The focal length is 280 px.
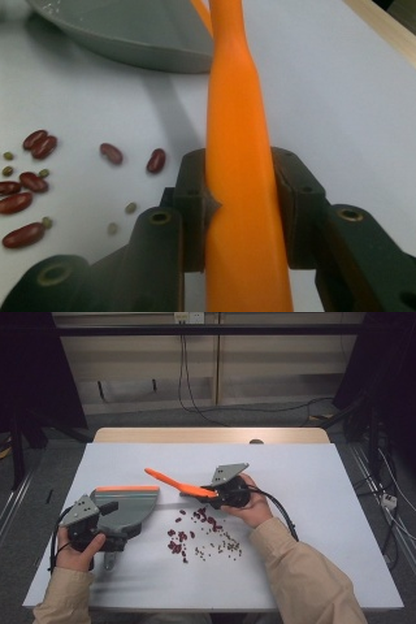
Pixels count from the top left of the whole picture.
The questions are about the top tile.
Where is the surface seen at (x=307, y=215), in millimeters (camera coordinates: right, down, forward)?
(26, 15, 73)

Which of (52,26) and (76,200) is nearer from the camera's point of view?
(76,200)

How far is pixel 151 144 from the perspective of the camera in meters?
0.17

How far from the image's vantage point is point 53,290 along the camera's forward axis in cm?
5.2

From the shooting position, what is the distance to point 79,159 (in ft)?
0.52

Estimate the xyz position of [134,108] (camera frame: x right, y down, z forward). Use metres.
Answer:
(-0.048, -0.031, 0.186)

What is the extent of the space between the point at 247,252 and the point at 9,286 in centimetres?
10.7

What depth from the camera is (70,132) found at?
0.17 metres

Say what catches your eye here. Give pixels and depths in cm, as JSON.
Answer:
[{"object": "dustpan", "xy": [125, 31], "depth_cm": 23.5}, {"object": "beans", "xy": [31, 182], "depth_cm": 14.2}, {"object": "orange brush handle", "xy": [242, 161], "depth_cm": 8.2}]

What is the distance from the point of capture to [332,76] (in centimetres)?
23.8

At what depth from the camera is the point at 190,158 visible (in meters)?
0.10

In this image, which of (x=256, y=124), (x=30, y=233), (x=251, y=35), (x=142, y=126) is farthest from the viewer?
(x=251, y=35)

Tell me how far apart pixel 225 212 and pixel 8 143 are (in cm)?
14.3

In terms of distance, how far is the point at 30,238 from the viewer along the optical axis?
0.13m

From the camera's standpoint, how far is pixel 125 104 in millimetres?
187

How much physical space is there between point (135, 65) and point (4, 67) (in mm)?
87

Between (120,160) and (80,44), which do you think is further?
(80,44)

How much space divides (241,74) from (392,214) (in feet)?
0.44
